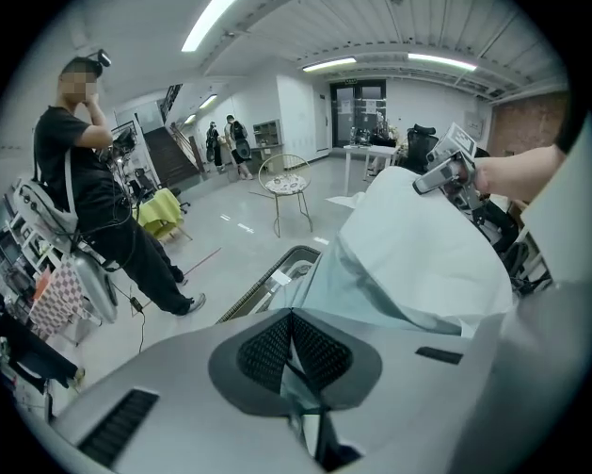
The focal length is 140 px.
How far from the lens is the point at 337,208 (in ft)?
6.223

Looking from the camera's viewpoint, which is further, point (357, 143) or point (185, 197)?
point (185, 197)

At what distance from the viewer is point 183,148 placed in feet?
13.499

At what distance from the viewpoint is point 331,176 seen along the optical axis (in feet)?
9.644

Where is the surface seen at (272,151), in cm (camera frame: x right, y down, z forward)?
(-57.0, -212.1, 317.1)

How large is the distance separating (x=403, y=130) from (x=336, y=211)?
4.113 meters

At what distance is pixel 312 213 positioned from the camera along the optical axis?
6.064ft

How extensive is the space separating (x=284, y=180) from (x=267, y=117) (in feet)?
9.243

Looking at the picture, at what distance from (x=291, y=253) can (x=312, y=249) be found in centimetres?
6.7

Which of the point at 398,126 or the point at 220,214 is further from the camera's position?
the point at 398,126

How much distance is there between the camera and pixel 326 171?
3321 mm

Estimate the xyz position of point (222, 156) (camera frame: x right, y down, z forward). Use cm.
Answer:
(-243.7, -269.4, 405.8)

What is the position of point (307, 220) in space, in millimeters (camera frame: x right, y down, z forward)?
(138, -196, 1724)

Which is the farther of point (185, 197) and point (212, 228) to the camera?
point (185, 197)

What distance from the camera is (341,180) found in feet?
8.980

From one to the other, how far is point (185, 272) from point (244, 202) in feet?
4.970

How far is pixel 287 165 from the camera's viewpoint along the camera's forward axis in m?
3.567

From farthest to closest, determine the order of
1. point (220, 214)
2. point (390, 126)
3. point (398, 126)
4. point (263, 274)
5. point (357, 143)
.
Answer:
point (398, 126) → point (390, 126) → point (220, 214) → point (357, 143) → point (263, 274)

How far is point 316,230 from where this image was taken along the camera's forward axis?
1566mm

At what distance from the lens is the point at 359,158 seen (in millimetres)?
4199

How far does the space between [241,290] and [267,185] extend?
1022 mm

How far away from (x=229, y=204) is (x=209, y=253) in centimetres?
123.0

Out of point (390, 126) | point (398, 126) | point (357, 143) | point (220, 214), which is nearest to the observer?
point (357, 143)
